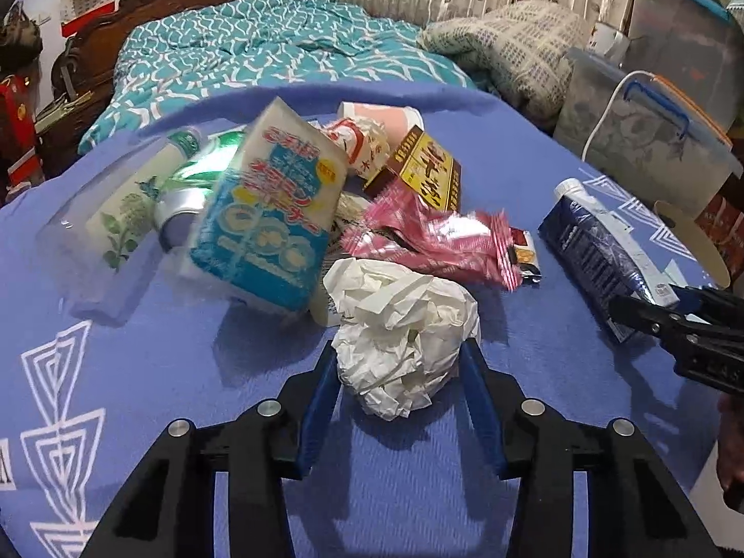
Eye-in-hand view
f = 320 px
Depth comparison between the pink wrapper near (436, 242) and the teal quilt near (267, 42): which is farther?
teal quilt
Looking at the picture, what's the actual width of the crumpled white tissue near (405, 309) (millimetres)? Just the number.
60
